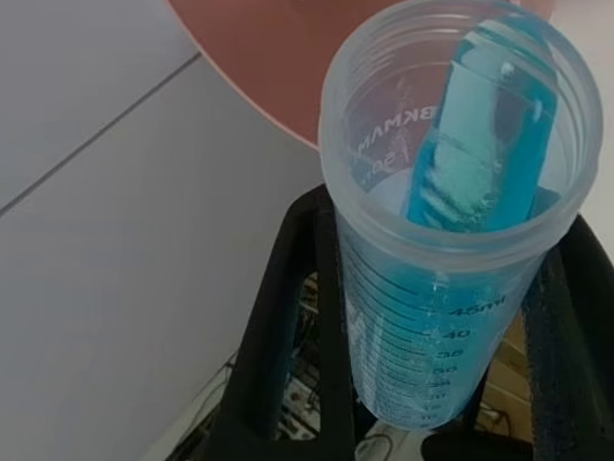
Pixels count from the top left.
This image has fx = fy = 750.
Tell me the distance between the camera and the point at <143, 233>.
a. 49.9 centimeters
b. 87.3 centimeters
a. 49.9 centimeters
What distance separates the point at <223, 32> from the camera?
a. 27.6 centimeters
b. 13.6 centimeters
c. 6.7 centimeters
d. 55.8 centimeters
a. 27.6 centimeters
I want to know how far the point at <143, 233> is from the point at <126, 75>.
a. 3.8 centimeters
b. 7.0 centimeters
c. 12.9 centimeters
c. 12.9 centimeters
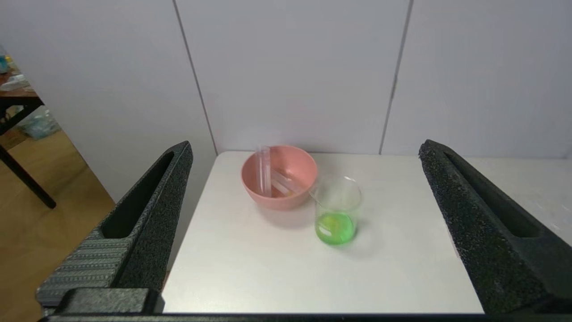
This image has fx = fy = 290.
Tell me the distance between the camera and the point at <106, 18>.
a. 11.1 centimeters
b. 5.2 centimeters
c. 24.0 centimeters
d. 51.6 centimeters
d. 51.6 centimeters
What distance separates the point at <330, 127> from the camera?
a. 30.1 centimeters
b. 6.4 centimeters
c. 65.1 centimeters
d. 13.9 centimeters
c. 65.1 centimeters
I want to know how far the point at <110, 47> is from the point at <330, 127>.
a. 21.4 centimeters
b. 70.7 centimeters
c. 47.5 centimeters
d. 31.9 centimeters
c. 47.5 centimeters
